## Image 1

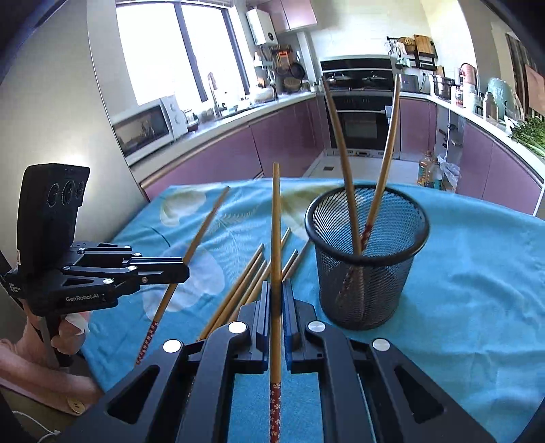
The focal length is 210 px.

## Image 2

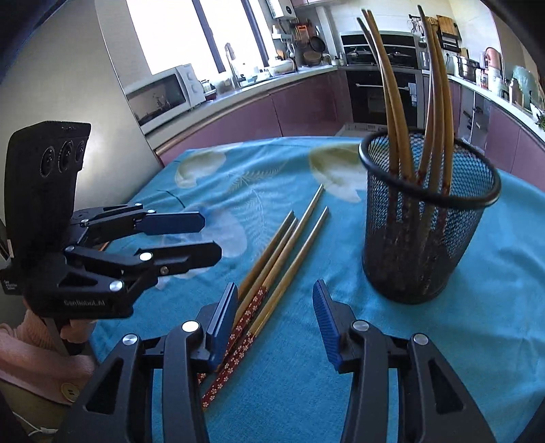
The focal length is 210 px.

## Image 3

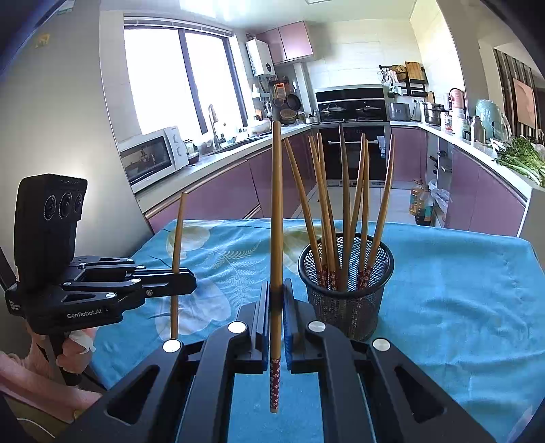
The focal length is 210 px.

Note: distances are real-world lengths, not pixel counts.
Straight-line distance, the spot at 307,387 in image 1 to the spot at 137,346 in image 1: 0.20 meters.
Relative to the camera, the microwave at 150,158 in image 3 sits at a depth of 0.82 meters.
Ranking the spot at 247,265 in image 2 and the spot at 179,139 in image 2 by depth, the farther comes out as the spot at 179,139 in image 2.
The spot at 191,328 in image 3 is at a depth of 0.26 meters.
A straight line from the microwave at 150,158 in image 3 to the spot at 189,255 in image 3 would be 0.70 meters long.
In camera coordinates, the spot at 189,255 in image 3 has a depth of 0.42 meters.
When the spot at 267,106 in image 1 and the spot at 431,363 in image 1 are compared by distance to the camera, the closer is the spot at 431,363 in image 1.
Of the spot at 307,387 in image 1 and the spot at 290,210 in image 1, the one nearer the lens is the spot at 307,387 in image 1.
